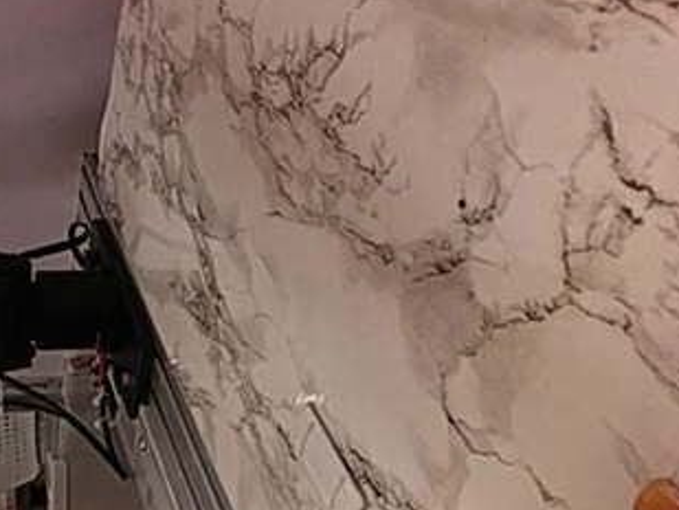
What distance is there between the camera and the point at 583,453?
17.3 centimetres

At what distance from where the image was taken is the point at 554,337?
183 millimetres

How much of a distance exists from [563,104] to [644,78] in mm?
26

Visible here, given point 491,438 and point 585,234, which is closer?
point 585,234

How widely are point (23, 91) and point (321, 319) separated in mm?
500

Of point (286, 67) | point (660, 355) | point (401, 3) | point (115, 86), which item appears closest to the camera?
point (660, 355)

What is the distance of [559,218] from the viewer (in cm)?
18.3

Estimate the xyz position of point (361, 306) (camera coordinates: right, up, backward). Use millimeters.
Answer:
(8, -18, -265)

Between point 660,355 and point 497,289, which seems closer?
point 660,355

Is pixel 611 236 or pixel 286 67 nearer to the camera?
pixel 611 236

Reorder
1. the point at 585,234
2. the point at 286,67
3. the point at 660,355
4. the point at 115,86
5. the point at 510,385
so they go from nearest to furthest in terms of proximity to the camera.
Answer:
the point at 660,355
the point at 585,234
the point at 510,385
the point at 286,67
the point at 115,86

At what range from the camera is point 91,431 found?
0.68m

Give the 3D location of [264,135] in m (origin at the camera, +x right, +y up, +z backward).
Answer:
(-0.033, 0.054, -0.337)

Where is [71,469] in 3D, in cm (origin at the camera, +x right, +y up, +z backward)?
(-30.1, -24.4, -79.8)

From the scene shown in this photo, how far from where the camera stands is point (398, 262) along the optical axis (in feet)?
0.80

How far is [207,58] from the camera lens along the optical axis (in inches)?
15.94

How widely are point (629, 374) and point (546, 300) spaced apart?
0.03m

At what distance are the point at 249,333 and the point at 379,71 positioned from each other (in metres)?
0.15

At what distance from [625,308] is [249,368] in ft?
0.72

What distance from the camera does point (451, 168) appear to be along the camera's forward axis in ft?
0.73

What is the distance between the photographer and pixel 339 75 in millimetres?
278

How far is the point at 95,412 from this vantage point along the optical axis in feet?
2.21

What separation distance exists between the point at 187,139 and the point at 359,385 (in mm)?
228
